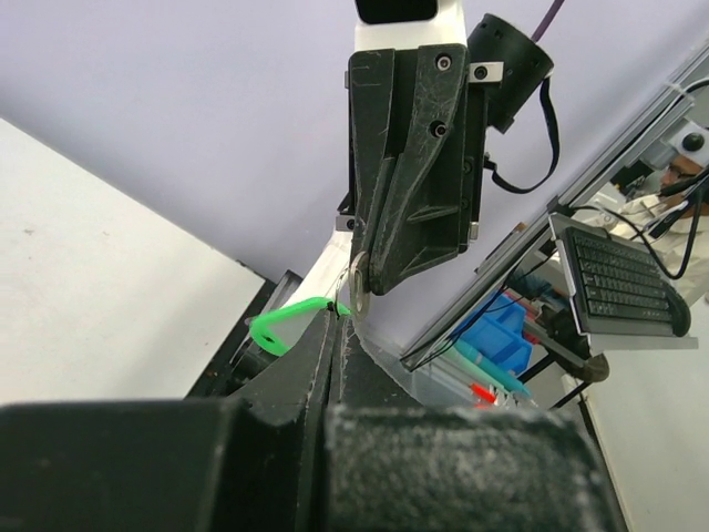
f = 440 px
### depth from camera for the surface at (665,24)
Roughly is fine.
53cm

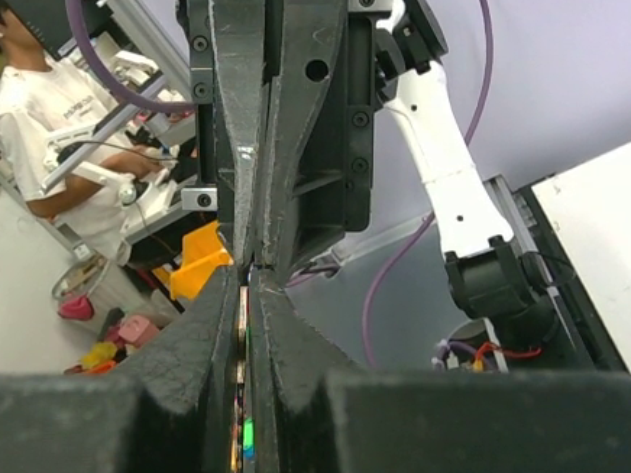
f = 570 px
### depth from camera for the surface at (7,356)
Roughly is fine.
231cm

